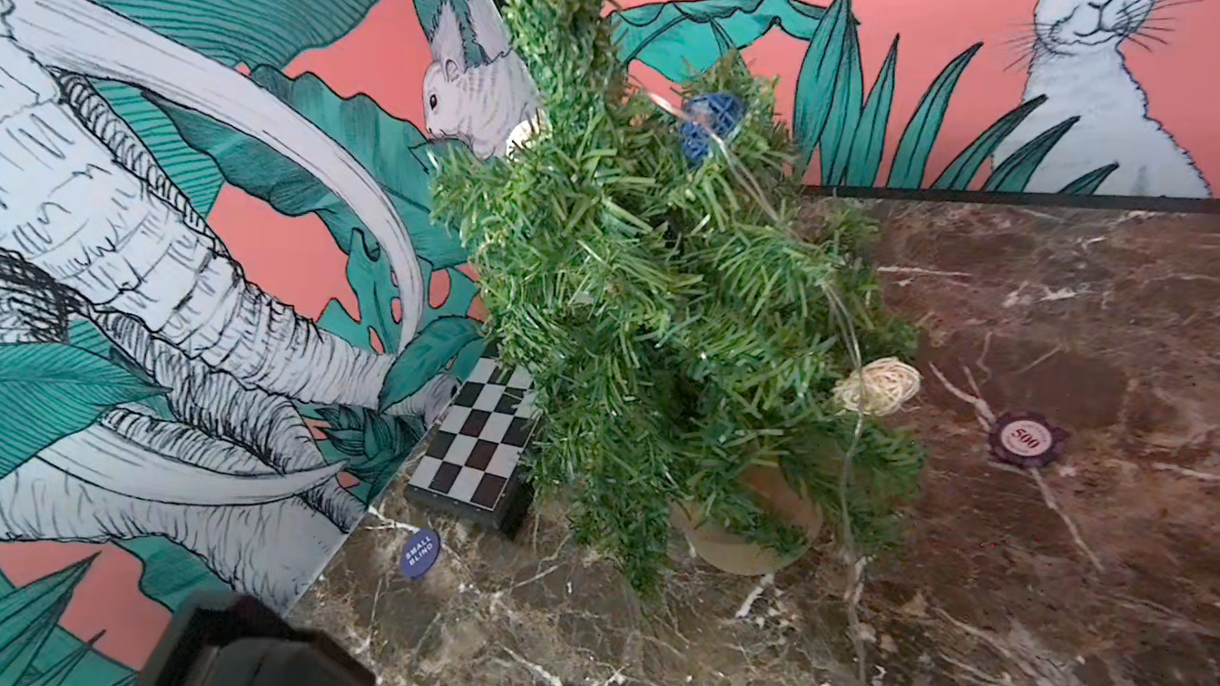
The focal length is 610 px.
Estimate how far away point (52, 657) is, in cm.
57.8
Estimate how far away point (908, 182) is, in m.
0.613
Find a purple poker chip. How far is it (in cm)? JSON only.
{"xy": [1025, 438], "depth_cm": 40.9}
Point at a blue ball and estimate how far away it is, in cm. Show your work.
Position in the image: (716, 110)
Opposite edges: (681, 144), (732, 95)
Size in the image = sqrt((732 - 681)^2 + (144 - 95)^2) = 71 px
Real size: about 3.0 cm
Depth = focal length * real size / size in the image = 610 * 3.0 / 71 = 25.8 cm
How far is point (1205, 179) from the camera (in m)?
0.463
